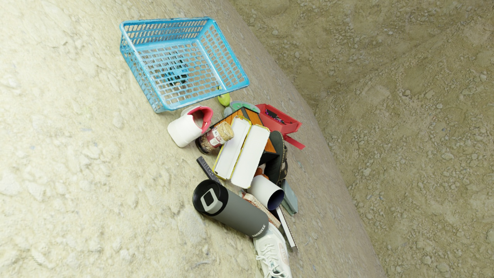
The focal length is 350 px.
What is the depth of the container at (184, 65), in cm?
102.1
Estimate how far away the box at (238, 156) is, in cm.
107.9
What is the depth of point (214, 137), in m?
1.020
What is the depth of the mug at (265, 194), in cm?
117.3
